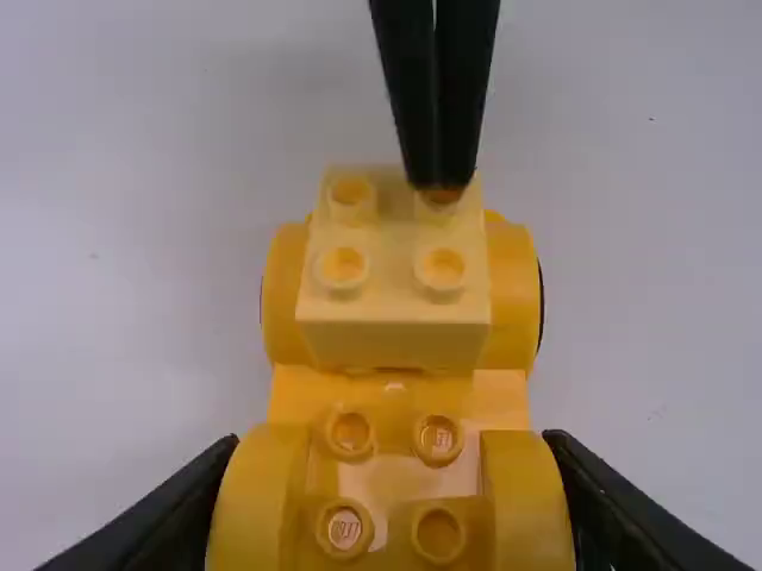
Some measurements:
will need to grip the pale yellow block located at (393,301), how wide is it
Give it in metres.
0.033 meters
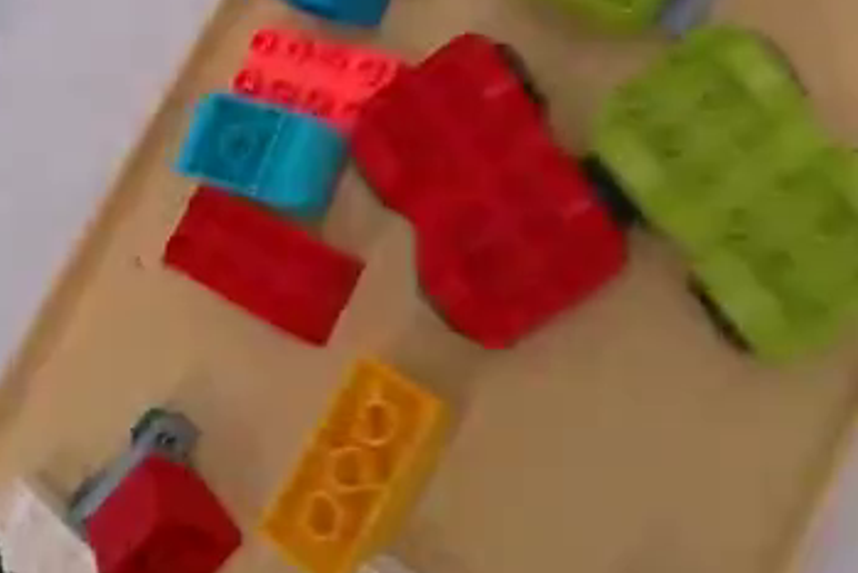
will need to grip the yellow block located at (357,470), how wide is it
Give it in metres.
0.036 meters
